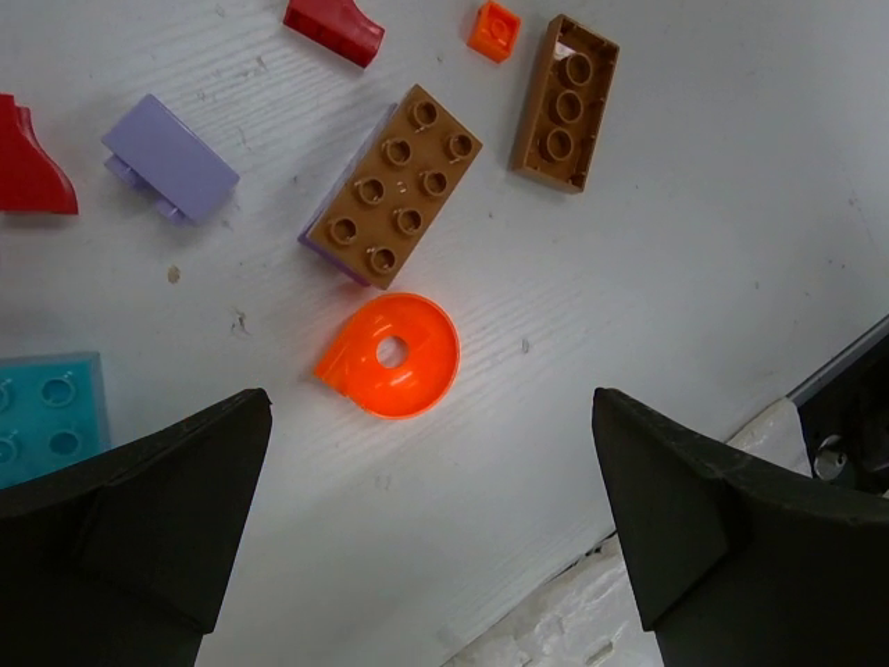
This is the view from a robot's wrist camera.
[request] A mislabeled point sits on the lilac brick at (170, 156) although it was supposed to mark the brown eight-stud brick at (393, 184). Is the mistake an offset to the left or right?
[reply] left
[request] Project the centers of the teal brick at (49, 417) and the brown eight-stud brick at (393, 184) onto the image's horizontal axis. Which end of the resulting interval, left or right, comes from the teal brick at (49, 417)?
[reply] left
